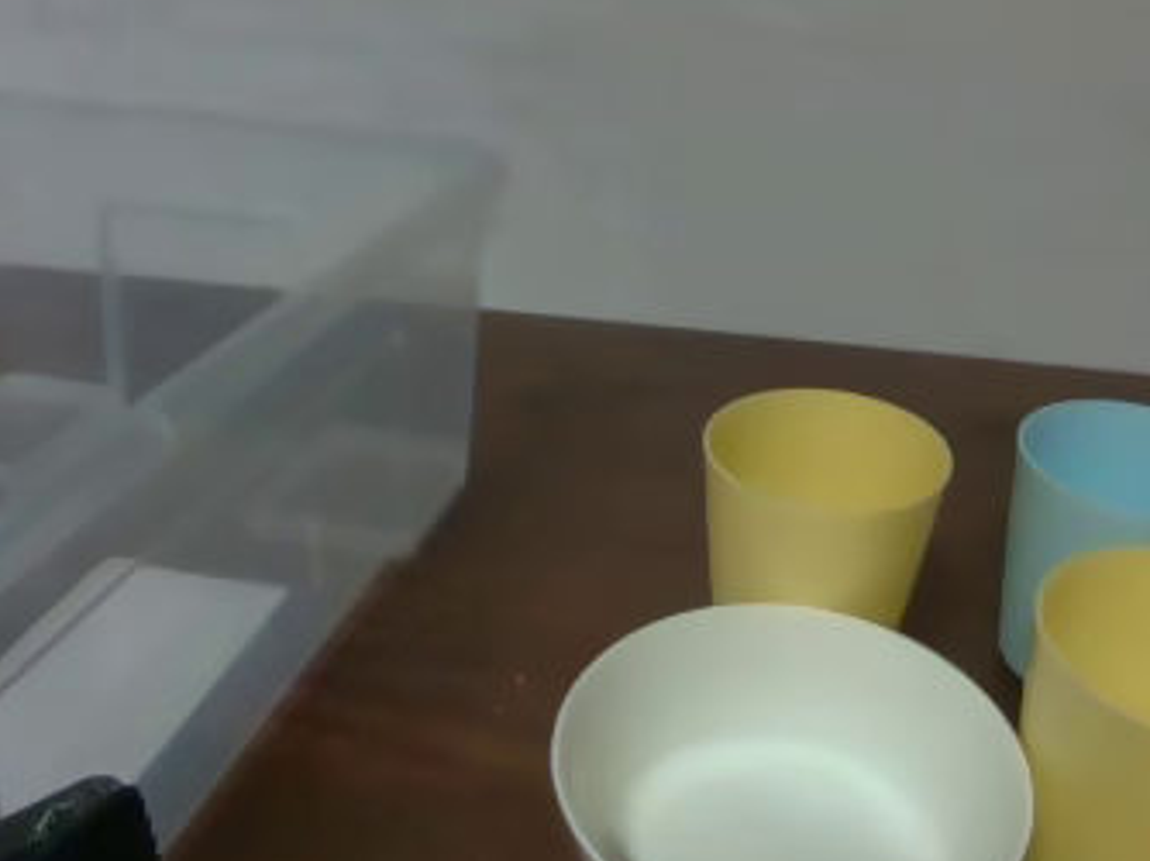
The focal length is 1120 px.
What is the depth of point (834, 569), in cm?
32.2
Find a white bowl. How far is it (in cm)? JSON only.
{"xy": [790, 755], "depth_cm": 33.4}
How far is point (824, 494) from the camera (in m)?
0.38
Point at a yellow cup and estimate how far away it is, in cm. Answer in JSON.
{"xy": [828, 463], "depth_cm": 37.8}
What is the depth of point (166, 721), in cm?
28.8
